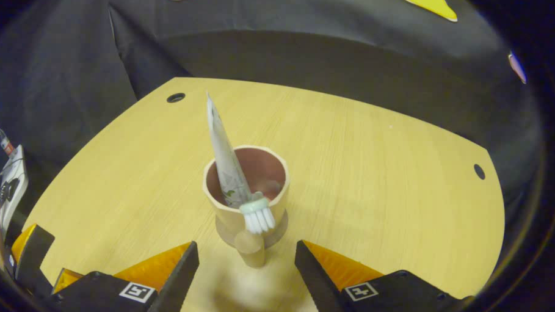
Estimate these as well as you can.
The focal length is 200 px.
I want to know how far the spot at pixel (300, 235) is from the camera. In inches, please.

9 in, roughly.

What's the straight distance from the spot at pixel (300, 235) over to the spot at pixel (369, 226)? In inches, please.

Somewhere around 4 in.

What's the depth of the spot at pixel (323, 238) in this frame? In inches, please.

Estimated at 9 in.

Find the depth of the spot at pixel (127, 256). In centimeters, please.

18 cm or so.

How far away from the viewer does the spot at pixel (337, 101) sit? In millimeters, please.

About 448 mm from the camera.

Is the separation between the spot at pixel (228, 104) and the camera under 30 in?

yes

